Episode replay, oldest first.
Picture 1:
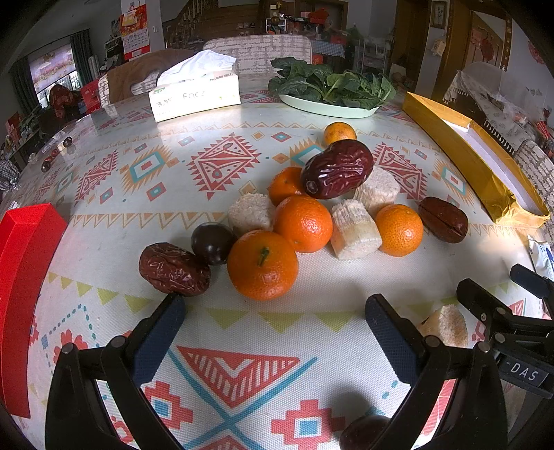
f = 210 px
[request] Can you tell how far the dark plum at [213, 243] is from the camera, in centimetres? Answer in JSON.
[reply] {"result_cm": 10.7}
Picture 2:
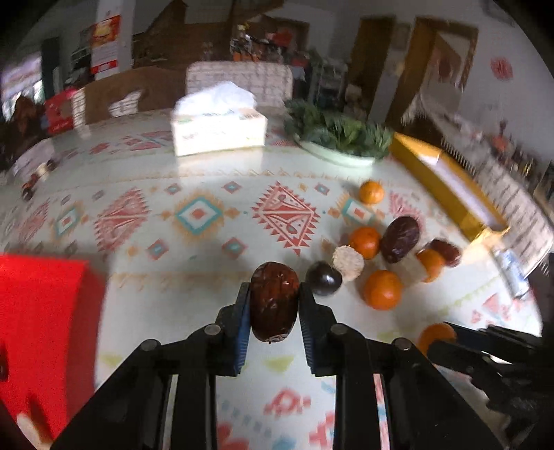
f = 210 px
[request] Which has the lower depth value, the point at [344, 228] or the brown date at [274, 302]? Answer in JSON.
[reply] {"result": "brown date at [274, 302]"}
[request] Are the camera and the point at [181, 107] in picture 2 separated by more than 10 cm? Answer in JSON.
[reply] {"result": true}
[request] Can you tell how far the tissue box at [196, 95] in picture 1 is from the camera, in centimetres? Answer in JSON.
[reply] {"result_cm": 24.8}
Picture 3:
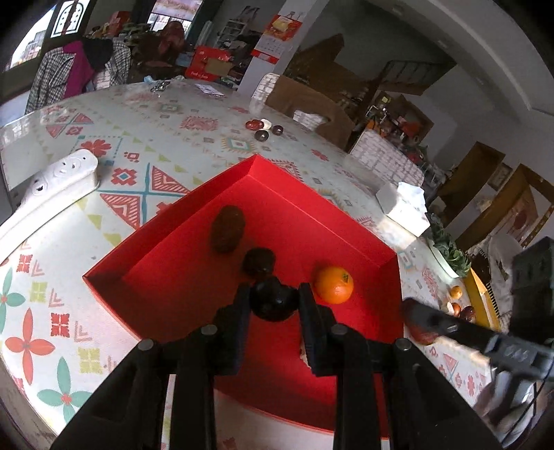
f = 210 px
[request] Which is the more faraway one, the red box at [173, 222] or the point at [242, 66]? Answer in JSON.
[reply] {"result": "point at [242, 66]"}
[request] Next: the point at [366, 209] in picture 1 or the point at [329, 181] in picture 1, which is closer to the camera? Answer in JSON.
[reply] {"result": "point at [329, 181] in picture 1"}
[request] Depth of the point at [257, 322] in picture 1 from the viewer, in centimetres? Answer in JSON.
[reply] {"result_cm": 10.7}
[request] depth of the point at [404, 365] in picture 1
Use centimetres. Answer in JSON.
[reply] {"result_cm": 6.1}
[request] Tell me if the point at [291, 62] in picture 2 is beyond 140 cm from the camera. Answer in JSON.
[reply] {"result": true}
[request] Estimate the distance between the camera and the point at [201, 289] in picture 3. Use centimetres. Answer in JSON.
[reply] {"result_cm": 14.5}
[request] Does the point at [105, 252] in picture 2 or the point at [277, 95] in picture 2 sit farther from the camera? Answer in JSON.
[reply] {"result": "point at [277, 95] in picture 2"}
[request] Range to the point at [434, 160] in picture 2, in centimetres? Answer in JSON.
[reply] {"result_cm": 47.1}
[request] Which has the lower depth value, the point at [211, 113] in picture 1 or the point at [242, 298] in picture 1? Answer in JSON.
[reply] {"result": "point at [242, 298] in picture 1"}
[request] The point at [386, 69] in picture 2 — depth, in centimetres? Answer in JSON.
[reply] {"result_cm": 195.1}
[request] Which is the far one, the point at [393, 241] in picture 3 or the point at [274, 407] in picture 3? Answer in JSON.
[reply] {"result": "point at [393, 241] in picture 3"}
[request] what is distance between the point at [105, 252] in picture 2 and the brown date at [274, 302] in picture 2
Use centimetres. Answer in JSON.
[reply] {"result_cm": 16.7}
